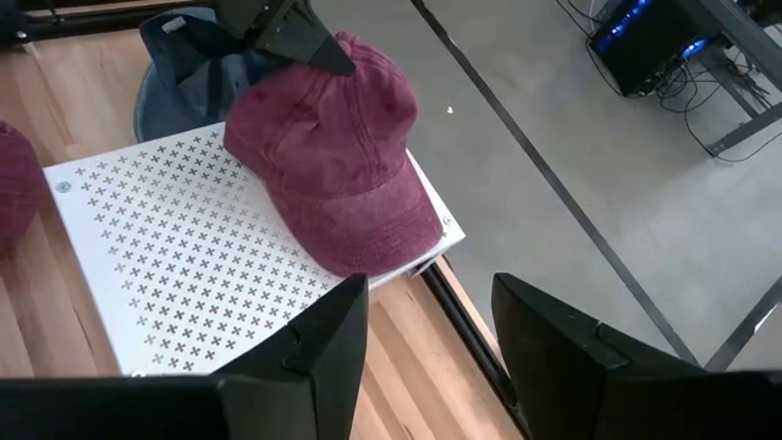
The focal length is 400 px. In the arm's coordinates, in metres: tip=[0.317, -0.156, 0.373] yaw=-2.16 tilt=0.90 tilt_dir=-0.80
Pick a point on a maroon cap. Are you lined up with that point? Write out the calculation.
Maroon cap: at (336, 159)
Where the gripper would land if lowered straight down: (333, 388)
Error right in the image ≈ -0.020 m
Error up in the image ≈ 0.177 m
Image right, in the arm's axes = (cos(yaw), sin(yaw)) = (cos(-2.16), sin(-2.16)) = (-0.556, -0.831)
Image up, in the arm's axes = (-sin(yaw), cos(yaw)) = (0.831, -0.556)
Move = error right × image right + error up × image up = -0.020 × (-0.556, -0.831) + 0.177 × (0.831, -0.556) = (0.158, -0.082) m
Goal = tip + move = (0.317, -0.156) + (0.158, -0.082) = (0.475, -0.238) m
Distance to move = √(0.158² + (-0.082)²) = 0.178 m
Lined up (within 0.02 m)? 0.178 ≥ 0.02, so no
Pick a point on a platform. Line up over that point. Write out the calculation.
Platform: at (183, 256)
Where the gripper would land if lowered straight down: (333, 388)
Error right in the image ≈ -0.135 m
Error up in the image ≈ 0.097 m
Image right, in the arm's axes = (cos(yaw), sin(yaw)) = (cos(-2.16), sin(-2.16)) = (-0.556, -0.831)
Image up, in the arm's axes = (-sin(yaw), cos(yaw)) = (0.831, -0.556)
Move = error right × image right + error up × image up = -0.135 × (-0.556, -0.831) + 0.097 × (0.831, -0.556) = (0.156, 0.058) m
Goal = tip + move = (0.317, -0.156) + (0.156, 0.058) = (0.473, -0.098) m
Distance to move = √(0.156² + 0.058²) = 0.166 m
Lined up before moving (within 0.02 m)? 0.166 ≥ 0.02, so no
